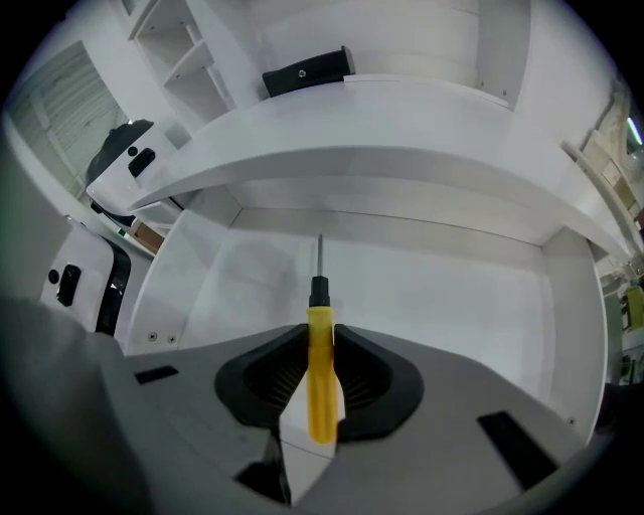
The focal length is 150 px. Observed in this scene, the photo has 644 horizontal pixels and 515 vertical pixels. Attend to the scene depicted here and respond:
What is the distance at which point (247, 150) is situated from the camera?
0.084 meters

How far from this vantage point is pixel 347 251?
165mm

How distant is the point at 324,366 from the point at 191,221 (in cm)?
22.9

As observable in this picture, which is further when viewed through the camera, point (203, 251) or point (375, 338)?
point (203, 251)

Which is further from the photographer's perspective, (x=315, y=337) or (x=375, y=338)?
(x=315, y=337)

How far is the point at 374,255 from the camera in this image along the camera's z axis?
0.516ft

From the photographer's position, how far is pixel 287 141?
76 mm

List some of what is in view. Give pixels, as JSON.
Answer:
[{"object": "screwdriver", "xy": [319, 402]}]

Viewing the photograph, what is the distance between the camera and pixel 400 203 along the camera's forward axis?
15.2 centimetres

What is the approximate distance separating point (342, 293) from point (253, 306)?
0.333 ft

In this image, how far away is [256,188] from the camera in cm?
18.6

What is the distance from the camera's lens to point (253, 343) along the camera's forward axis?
71 millimetres

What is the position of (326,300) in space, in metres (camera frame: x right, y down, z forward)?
(0.002, 0.036, 0.116)

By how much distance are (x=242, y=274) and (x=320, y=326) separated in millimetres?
129

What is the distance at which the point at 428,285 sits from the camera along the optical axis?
0.433 feet

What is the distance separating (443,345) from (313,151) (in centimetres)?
18.0

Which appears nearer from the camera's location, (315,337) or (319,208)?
(315,337)

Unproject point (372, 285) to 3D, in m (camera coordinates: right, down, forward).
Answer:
(0.049, 0.030, 0.145)
